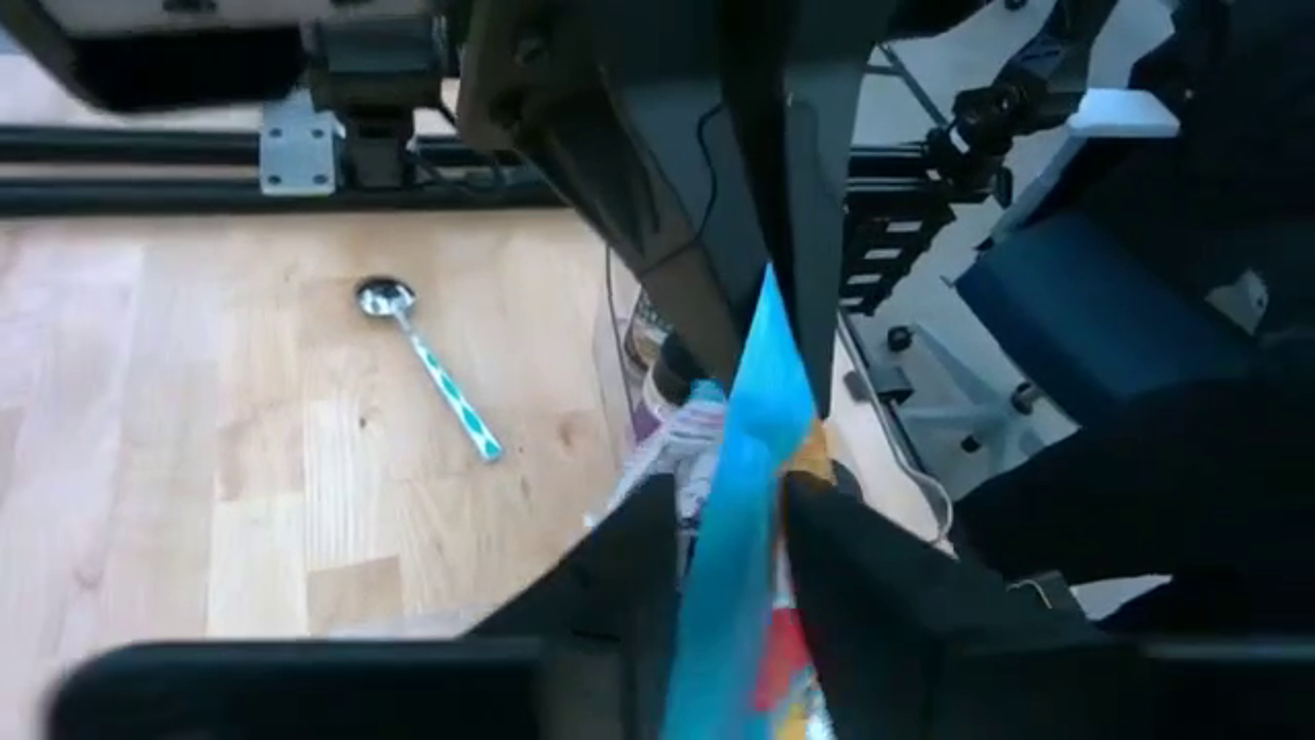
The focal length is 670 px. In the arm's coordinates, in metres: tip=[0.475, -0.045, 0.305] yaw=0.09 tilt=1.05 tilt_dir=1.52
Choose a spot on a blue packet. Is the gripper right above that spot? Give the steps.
Blue packet: at (744, 442)
Where the gripper would land: (724, 493)
Offset right in the picture ≈ 0.000 m
Offset up in the picture ≈ 0.003 m
Picture right, in the arm's axes = (cos(yaw), sin(yaw)) = (cos(0.09), sin(0.09)) = (0.996, 0.090)
Picture up, in the arm's axes = (-sin(yaw), cos(yaw)) = (-0.090, 0.996)
Move = offset right × picture right + offset up × picture up = 0.000 × (0.996, 0.090) + 0.003 × (-0.090, 0.996) = (0.000, 0.003) m
Goal = tip + move = (0.475, -0.045) + (0.000, 0.003) = (0.475, -0.042) m
Distance to move = √(0.000² + 0.003²) = 0.003 m
Lined up (within 0.02 m)? 0.003 < 0.02, so yes
